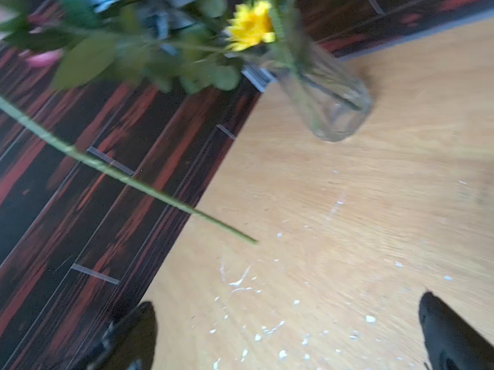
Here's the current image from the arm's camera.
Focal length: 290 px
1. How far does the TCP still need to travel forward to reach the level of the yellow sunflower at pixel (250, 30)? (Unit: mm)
Close to 325 mm.
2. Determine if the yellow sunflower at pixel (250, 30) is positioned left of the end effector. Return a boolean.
True
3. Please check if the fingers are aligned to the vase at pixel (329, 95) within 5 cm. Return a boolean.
False
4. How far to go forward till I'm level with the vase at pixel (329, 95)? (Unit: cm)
34.5 cm more.
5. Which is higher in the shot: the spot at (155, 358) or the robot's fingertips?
The robot's fingertips are higher in the shot.
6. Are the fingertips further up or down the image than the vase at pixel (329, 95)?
In the image, the fingertips appear further down.
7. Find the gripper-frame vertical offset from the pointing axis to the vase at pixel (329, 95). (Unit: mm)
Move 31 mm down.
